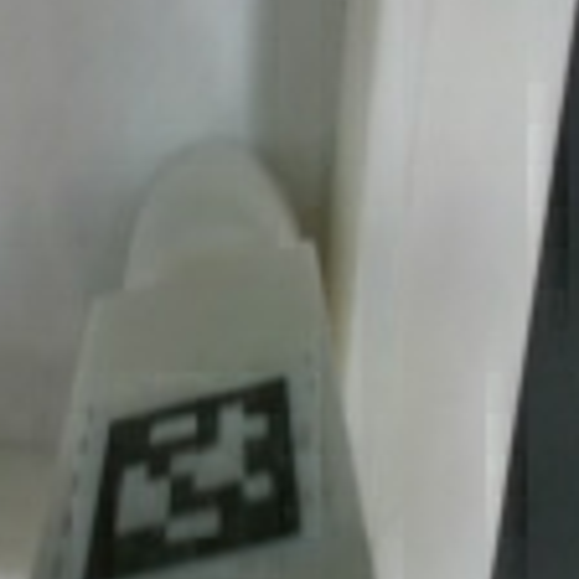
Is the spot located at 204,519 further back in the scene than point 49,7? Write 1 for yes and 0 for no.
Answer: 0
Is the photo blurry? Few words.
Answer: Yes, it's blurry.
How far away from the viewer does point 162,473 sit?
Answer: ~8.3cm
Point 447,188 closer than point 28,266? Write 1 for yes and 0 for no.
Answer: 1
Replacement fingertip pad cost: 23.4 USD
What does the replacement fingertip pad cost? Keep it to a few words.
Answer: 23.4 USD
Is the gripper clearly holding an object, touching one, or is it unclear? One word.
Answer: Unclear
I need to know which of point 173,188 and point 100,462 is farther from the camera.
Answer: Point 173,188
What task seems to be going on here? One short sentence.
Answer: The task isn't clear, but the rounded pale tip is close to a pale surface.
